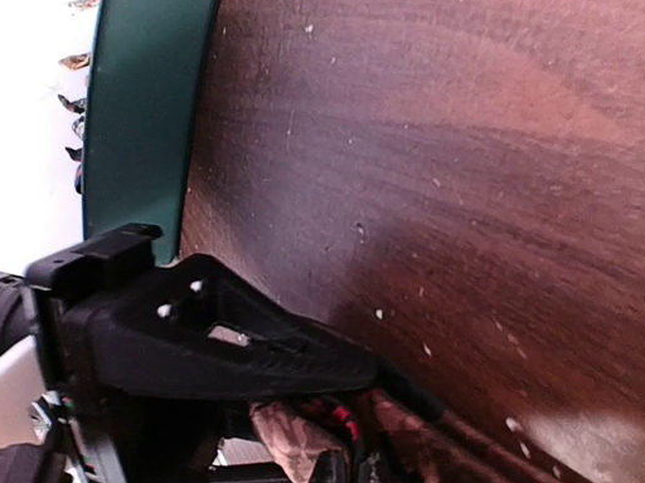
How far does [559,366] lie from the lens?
0.079 metres

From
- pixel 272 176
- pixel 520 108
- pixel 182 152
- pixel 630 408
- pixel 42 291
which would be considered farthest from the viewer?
pixel 182 152

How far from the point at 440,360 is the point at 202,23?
10.69 inches

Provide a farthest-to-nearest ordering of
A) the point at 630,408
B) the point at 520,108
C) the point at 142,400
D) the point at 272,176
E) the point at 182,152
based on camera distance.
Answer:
the point at 182,152 > the point at 272,176 > the point at 142,400 > the point at 520,108 > the point at 630,408

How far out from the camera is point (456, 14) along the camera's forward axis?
0.098 meters

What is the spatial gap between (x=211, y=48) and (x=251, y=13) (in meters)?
0.074

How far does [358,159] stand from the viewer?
13.8 centimetres

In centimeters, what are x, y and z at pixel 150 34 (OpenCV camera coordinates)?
(-11.8, -13.9, 25.1)

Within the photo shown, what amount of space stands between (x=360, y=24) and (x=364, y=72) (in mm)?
19

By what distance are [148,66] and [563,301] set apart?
28.4 cm

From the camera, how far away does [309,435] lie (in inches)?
3.93

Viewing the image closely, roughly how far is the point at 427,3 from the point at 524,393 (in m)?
0.106

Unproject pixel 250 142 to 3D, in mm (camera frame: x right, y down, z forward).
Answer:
(-38, -51, 215)

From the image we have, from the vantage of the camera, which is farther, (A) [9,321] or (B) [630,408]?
(A) [9,321]

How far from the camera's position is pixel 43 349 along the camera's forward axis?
0.110 m

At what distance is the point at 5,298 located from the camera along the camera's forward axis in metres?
0.142

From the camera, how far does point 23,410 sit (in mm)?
121

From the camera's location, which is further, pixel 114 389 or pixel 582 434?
pixel 114 389

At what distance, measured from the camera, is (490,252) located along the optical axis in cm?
9.5

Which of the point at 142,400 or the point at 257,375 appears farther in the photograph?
the point at 142,400

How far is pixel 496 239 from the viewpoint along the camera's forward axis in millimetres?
93

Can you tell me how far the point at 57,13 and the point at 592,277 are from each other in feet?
2.367

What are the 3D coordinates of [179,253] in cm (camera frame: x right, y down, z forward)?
(-12.4, 1.0, 35.8)
